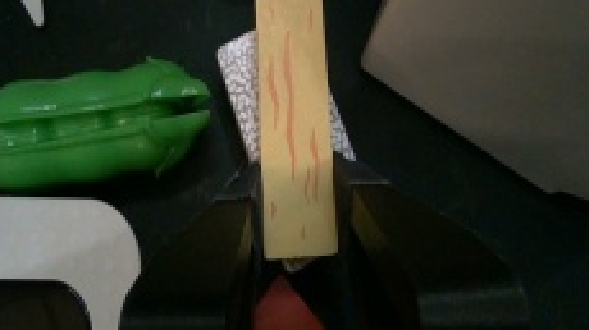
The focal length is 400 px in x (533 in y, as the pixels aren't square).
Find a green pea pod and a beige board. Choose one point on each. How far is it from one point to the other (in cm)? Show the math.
Green pea pod: pixel (85, 126), depth ≈ 13.5 cm
Beige board: pixel (293, 90), depth ≈ 14.1 cm
Offset in the image plane ≈ 7.1 cm
Depth offset = 14.1 - 13.5 = 0.6 cm
Distance = √(offset in the image plane² + depth offset²) = √(7.1² + 0.6²) = 7.1 cm
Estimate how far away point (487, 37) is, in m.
0.124
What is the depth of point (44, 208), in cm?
12.5
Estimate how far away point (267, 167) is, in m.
0.138
